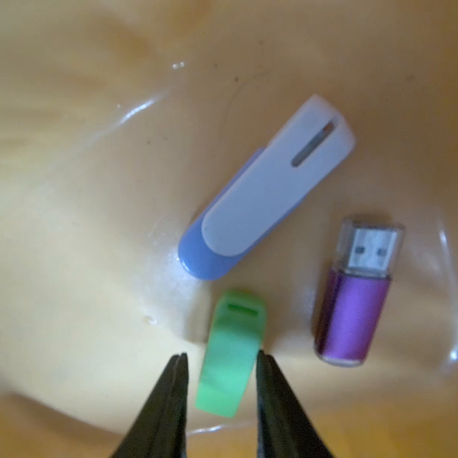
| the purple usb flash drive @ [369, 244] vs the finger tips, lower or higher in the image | higher |
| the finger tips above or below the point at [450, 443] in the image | above |
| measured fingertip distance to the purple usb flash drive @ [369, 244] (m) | 0.065 |
